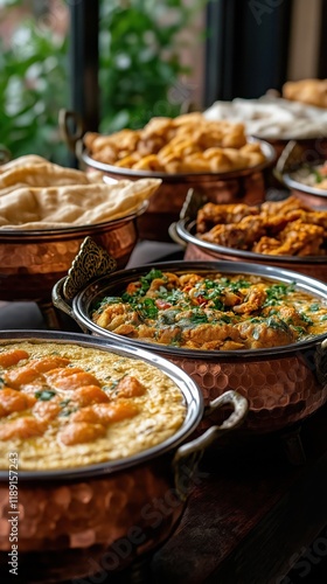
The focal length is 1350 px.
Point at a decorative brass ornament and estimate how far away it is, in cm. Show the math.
Location: (88, 266)
Opposite edges: (64, 294), (103, 248)
Span in pixels = sqrt((103 - 64)^2 + (294 - 248)^2) = 60 px
True span: about 6.6 cm
Depth = focal length * true span / span in pixels = 1350 * 6.6 / 60 = 148.5 cm
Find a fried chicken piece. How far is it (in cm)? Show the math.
Location: (222, 215)
Opposite edges: (196, 220), (257, 208)
Span in pixels = sqrt((257 - 196)^2 + (220 - 208)^2) = 62 px
True span: about 7.8 cm
Depth = focal length * true span / span in pixels = 1350 * 7.8 / 62 = 169.8 cm
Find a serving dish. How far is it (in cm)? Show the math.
Location: (174, 182)
Opposite edges: (69, 147), (263, 199)
Span in pixels = sqrt((263 - 69)^2 + (199 - 147)^2) = 201 px
True span: about 27.1 cm
Depth = focal length * true span / span in pixels = 1350 * 27.1 / 201 = 182.0 cm
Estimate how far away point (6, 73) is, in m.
2.53
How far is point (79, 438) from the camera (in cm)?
115.3
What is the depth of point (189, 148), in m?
1.90
